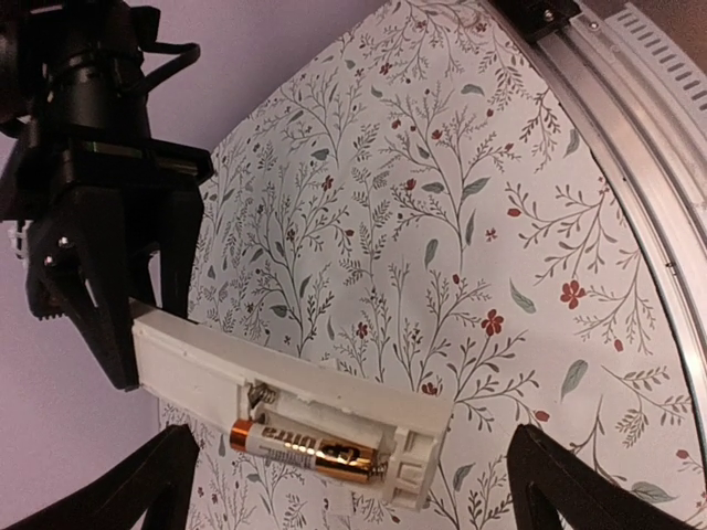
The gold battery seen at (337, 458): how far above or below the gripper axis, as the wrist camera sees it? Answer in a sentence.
Go 4 mm down.

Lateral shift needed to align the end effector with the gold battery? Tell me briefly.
Approximately 4 mm to the left.

